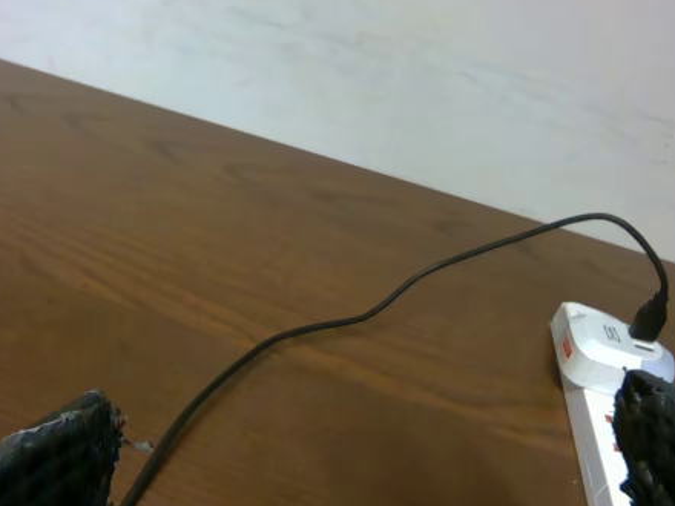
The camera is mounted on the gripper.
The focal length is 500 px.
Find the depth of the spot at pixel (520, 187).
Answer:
About 0.590 metres from the camera.
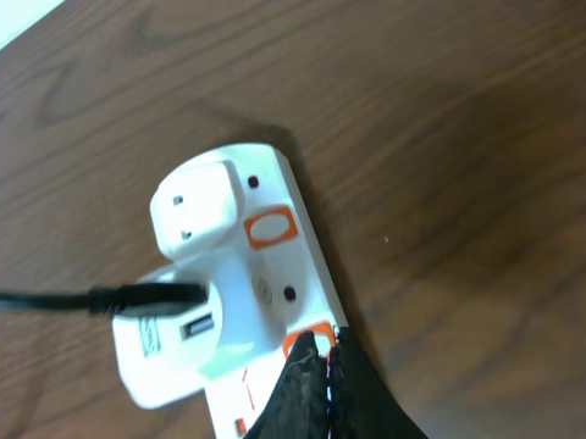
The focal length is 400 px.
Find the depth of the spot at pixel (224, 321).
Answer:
About 0.140 metres from the camera.
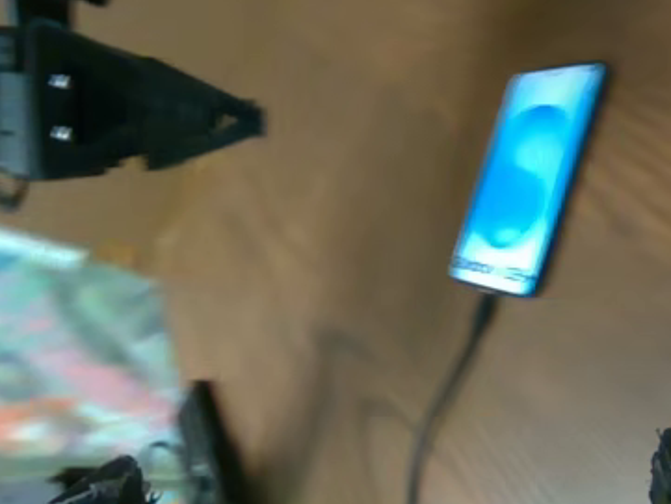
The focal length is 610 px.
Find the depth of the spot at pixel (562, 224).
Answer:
About 0.367 metres from the camera.
